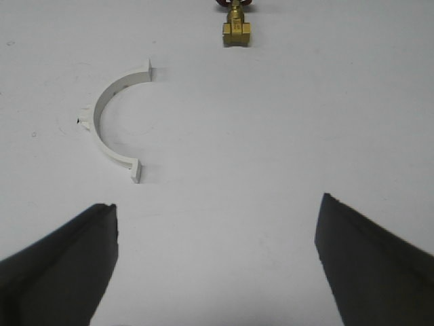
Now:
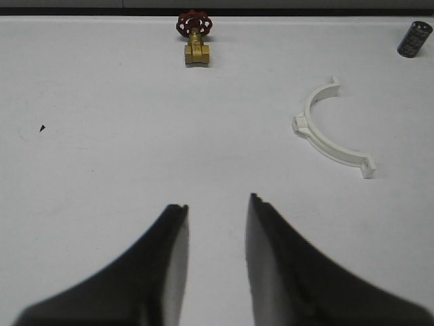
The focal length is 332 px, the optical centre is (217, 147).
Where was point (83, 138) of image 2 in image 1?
[120, 133]
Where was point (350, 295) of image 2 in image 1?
on the gripper
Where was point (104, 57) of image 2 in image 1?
[136, 33]
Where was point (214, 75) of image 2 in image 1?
[254, 58]
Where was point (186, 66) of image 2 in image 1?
[224, 45]
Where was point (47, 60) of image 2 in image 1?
[79, 37]
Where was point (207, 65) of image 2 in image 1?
[246, 45]
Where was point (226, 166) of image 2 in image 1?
[262, 170]
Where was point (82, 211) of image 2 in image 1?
[122, 213]
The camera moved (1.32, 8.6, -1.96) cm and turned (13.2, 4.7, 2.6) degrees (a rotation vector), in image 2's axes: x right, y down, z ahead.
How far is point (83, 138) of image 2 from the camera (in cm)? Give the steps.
Same point in image 1: (120, 133)
Lens distortion: small
With the camera's turn undone = (120, 133) rotated by (-13.2, -4.7, -2.6) degrees = (89, 216)
Shift in y = 216 − 138 = 78 px
Pixels from centre = 216 − 147 = 69 px
Depth = (focal length × move down − pixels from centre × move ahead) ÷ shift = (332 × 8.6 − 69 × (-1.96)) ÷ 78 = (2855.2 − (-135.24)) ÷ 78 = 2990.44 ÷ 78 = 38.3 cm
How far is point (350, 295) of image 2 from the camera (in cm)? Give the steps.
Same point in image 1: it moves with the camera, so can't triangulate
Estimated depth ≈ 6.5 cm
